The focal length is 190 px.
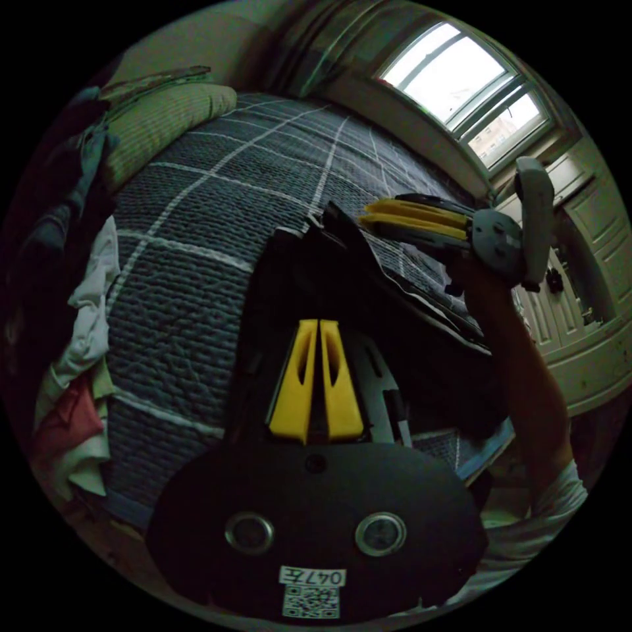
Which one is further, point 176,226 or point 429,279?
point 429,279

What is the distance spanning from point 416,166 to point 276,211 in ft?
5.351

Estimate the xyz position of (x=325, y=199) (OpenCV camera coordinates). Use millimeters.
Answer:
(17, -277, 374)

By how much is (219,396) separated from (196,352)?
2.16 inches

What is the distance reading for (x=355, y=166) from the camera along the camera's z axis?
52.5 cm

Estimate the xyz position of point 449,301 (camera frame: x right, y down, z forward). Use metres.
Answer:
(0.401, -0.061, 0.482)

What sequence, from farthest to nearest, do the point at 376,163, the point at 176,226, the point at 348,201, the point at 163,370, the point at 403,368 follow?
the point at 376,163
the point at 348,201
the point at 403,368
the point at 176,226
the point at 163,370

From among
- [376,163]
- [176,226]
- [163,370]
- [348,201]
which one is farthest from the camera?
[376,163]

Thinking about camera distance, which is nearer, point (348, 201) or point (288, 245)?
point (288, 245)

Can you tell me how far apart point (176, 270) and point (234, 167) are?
0.952 ft

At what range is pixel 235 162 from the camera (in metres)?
0.305

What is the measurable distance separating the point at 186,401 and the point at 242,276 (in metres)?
0.167

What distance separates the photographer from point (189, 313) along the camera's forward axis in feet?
0.618

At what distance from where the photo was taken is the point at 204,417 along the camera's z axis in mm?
160

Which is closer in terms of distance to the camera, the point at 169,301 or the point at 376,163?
the point at 169,301

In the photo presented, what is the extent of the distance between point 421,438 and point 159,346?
0.429 m

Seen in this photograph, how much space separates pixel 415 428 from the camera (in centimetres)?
27.2

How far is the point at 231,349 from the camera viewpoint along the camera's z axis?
197 mm

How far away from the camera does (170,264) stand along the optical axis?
0.194m

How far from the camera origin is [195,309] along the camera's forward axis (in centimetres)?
19.3

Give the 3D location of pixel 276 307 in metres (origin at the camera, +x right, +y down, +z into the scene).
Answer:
(-0.054, -0.018, 0.236)

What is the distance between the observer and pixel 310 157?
0.431 metres
